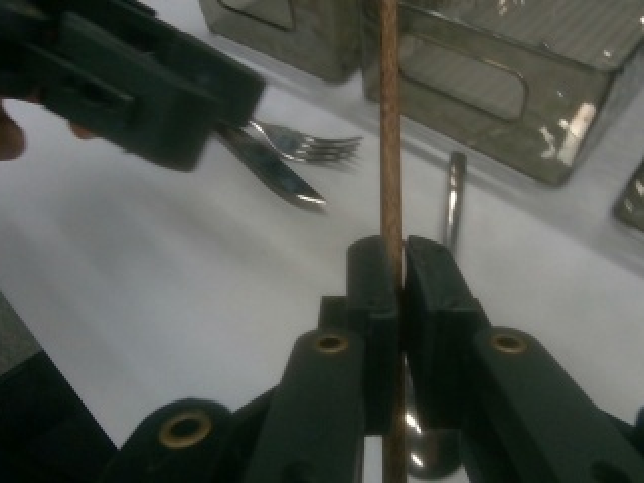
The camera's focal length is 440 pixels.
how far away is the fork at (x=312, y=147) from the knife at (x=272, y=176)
3.5cm
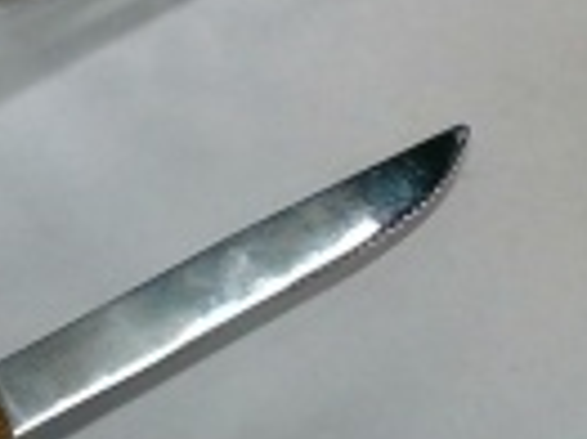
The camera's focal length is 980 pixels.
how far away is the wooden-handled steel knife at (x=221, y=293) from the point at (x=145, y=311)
1.4cm
